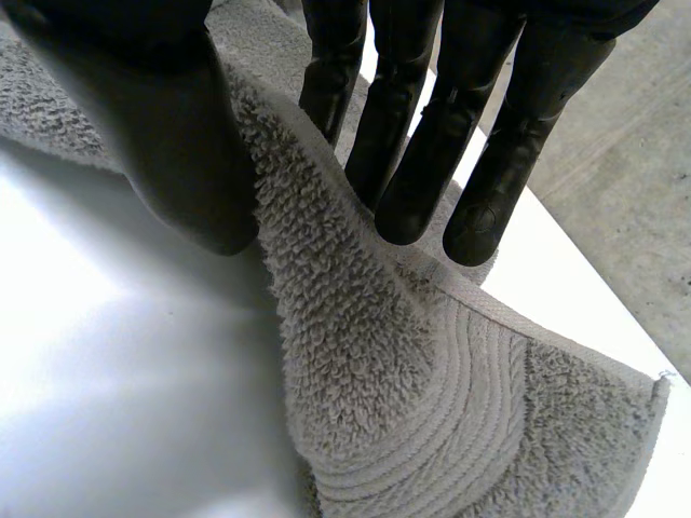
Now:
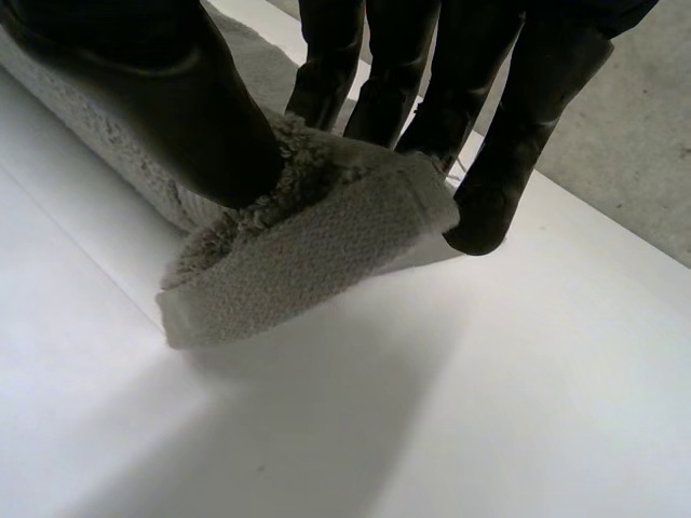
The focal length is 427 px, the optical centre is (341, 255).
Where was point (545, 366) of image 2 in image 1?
out of view
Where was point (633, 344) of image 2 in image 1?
out of view
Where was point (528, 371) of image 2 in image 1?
out of view
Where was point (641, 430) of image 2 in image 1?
out of view
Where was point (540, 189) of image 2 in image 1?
[679, 395]
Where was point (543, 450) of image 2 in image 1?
out of view
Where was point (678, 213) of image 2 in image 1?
out of view
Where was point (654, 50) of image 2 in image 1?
out of view
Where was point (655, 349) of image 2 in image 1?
out of view
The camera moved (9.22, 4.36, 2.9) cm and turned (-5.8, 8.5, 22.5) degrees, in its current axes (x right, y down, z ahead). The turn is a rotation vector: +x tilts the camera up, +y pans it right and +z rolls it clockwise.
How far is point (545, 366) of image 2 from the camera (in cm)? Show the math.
Same point in image 1: out of view, so can't triangulate
Depth ~ 24.0 cm
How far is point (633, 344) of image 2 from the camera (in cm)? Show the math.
Same point in image 1: out of view, so can't triangulate
Depth ~ 29.9 cm
